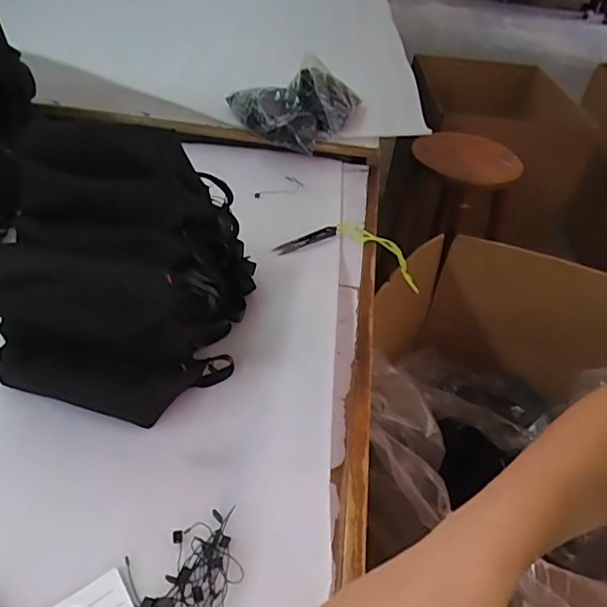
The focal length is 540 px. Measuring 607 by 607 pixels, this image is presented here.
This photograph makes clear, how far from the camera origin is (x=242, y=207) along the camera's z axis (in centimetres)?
82.1

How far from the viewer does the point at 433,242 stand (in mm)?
1088

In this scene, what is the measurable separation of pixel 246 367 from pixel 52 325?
18.2 centimetres

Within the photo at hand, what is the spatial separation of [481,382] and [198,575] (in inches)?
37.87

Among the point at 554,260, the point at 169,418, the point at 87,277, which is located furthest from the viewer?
the point at 554,260

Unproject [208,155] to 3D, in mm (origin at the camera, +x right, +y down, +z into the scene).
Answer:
(-146, -226, 818)

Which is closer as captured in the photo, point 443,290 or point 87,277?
point 87,277

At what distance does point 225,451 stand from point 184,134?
0.60 meters

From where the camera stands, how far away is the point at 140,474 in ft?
1.48

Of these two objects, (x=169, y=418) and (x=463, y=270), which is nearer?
(x=169, y=418)

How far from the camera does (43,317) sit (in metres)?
0.45

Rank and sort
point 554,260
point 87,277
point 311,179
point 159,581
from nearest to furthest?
point 159,581, point 87,277, point 311,179, point 554,260

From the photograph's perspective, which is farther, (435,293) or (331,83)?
(435,293)

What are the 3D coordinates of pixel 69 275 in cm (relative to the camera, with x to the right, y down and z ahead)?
(-19.4, -2.3, 44.5)

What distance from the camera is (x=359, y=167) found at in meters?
0.90

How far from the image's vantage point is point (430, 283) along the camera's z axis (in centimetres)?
113.3

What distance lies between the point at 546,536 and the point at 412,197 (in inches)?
41.14

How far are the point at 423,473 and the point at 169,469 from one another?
33.4cm

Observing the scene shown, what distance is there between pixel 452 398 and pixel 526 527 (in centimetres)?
80.2

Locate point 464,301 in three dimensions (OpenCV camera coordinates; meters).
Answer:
(0.345, -0.004, 1.147)

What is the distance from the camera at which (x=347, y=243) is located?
0.75 metres

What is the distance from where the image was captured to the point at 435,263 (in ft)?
3.61

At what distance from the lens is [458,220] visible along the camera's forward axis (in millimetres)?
1398
